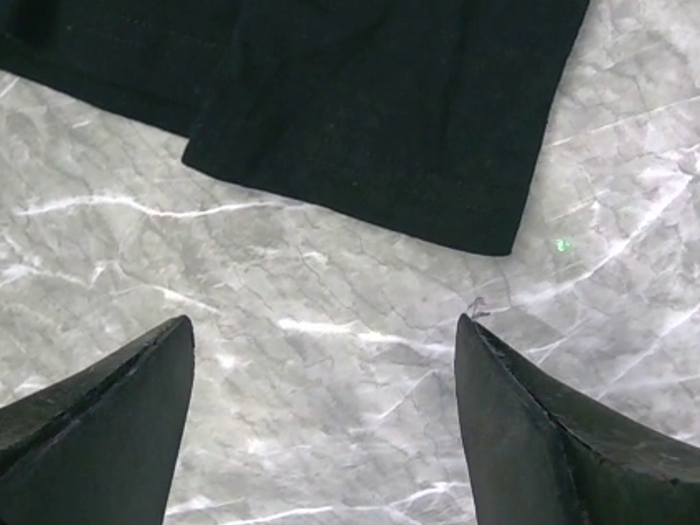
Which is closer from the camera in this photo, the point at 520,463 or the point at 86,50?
the point at 520,463

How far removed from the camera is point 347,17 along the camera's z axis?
190 millimetres

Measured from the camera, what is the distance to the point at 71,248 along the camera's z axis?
0.770ft

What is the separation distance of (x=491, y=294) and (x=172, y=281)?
0.11 metres

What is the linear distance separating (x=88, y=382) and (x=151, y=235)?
13.1 cm

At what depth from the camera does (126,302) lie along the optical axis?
9.37 inches

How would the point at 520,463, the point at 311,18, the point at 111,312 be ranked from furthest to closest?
1. the point at 111,312
2. the point at 311,18
3. the point at 520,463

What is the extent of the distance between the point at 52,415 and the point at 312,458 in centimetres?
16.8

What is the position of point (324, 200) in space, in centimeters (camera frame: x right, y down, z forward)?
(-0.8, -2.0, 20.8)

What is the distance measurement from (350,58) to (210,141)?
0.05 m

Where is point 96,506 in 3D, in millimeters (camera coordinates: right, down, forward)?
(-37, 36, 95)

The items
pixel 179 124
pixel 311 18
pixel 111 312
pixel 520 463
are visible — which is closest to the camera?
pixel 520 463

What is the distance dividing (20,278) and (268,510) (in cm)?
13.1

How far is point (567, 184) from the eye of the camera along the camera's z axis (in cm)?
20.3

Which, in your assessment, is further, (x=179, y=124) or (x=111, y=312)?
(x=111, y=312)

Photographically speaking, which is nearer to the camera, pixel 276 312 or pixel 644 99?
pixel 644 99

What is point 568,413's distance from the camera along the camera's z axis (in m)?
0.09

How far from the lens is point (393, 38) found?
0.627 feet

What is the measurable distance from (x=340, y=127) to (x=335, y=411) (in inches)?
4.09

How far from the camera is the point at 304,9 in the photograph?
0.619 ft

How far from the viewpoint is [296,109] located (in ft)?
0.65

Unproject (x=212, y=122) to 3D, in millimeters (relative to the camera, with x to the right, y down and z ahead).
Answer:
(-41, -41, 190)

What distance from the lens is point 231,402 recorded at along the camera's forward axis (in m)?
0.24
